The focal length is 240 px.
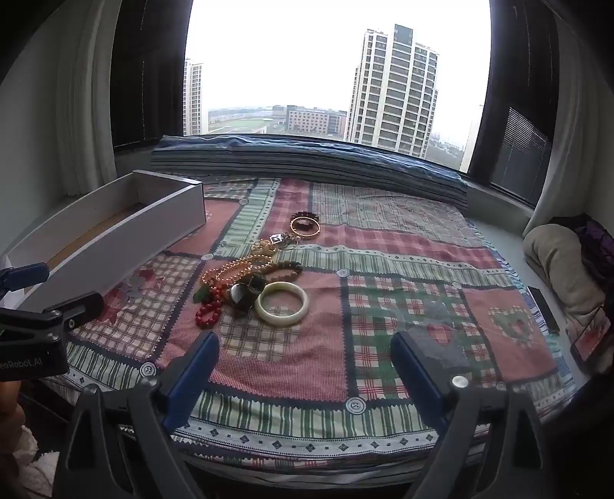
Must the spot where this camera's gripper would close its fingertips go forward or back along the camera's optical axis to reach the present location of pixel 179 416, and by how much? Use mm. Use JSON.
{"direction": "back", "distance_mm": 64}

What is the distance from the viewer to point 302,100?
2.417 ft

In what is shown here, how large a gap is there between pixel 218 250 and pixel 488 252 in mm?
692

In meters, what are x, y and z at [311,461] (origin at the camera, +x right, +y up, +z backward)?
(0.008, -0.192, -0.171)

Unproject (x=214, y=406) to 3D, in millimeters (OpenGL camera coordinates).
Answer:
(-96, -152, -209)

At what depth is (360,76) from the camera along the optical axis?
2.137 ft

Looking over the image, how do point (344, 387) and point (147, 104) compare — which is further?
point (147, 104)

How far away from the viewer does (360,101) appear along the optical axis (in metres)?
0.717

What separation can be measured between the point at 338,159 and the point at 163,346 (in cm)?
69.9

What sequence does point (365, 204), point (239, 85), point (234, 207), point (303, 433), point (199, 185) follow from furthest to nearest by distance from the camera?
1. point (239, 85)
2. point (365, 204)
3. point (234, 207)
4. point (199, 185)
5. point (303, 433)

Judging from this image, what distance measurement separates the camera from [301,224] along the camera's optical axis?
52.3 cm

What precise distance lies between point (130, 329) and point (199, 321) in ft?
0.373

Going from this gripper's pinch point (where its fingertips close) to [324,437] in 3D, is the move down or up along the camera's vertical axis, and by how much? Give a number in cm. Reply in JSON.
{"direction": "down", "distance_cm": 14.1}

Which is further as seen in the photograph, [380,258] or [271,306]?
[380,258]

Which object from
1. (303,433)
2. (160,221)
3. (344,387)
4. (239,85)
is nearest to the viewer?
(303,433)

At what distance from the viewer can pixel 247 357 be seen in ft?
0.869

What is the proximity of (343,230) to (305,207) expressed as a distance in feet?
0.467

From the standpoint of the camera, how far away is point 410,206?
2.196 feet

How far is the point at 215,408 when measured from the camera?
0.207 meters

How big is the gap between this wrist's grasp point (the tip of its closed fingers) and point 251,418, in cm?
15.3

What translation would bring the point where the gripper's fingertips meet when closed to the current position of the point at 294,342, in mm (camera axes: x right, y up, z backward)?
(-12, -64, -164)

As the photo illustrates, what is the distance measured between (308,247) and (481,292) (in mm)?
388

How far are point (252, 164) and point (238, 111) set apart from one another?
0.968ft

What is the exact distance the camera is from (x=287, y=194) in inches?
25.33

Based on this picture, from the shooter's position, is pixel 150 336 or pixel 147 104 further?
pixel 147 104

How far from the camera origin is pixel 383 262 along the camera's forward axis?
43.8 cm

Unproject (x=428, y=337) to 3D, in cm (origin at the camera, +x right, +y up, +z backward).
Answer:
(18.6, -10.9, -30.6)
